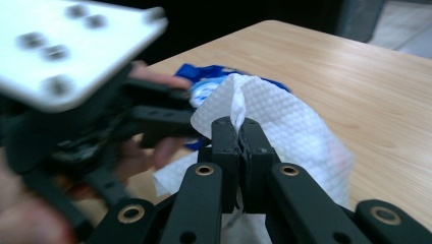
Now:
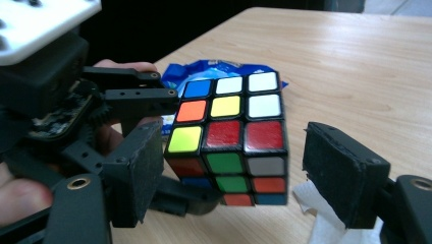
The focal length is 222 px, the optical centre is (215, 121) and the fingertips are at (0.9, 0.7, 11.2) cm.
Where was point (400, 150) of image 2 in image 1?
[399, 189]
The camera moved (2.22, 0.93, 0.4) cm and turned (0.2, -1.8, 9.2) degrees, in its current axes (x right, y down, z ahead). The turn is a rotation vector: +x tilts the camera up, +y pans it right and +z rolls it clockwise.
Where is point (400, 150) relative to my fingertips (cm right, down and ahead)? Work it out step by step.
In image 1: (399, 189)
Lens distortion: small
With the camera's turn undone = (399, 189) rotated by (-0.2, 1.8, -9.2) degrees = (420, 160)
Shift in x = 420 - 400 = 20 px
Pixels from centre = 420 - 215 = 205 px
Depth = (focal length * move right - pixels from centre * move ahead) / shift = (222 * 2.22 - 205 * 0.4) / 20 = (492.84 - 82) / 20 = 410.84 / 20 = 20.5 cm
Right of the camera ~ 17.3 cm
Down from the camera ~ 2.7 cm
From the fingertips = (right, down, depth) - fingertips = (17.3, 2.7, 20.5) - (0.9, 0.7, 11.2) = (16.4, 2.0, 9.3) cm
Between the fingers? no
